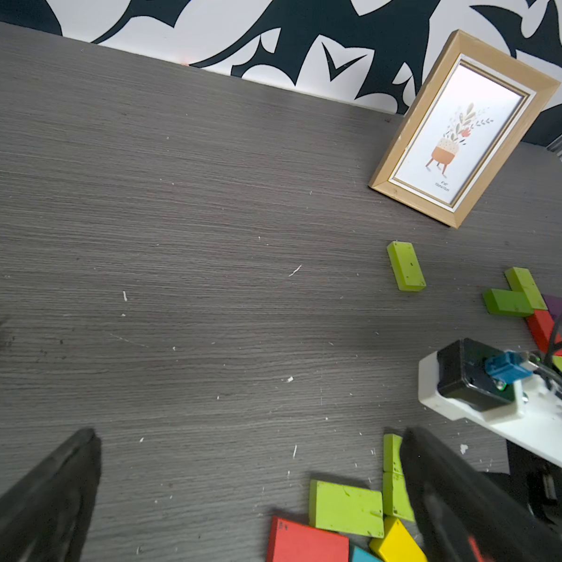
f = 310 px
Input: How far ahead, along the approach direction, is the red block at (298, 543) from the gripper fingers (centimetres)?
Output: 6.0
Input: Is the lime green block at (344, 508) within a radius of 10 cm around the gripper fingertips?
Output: no
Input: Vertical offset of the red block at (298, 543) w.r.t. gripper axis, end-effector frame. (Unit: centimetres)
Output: 18.7 down
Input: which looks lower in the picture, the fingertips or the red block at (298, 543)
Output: the red block at (298, 543)
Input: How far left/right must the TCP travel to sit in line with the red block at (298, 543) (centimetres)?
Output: 3.9 right
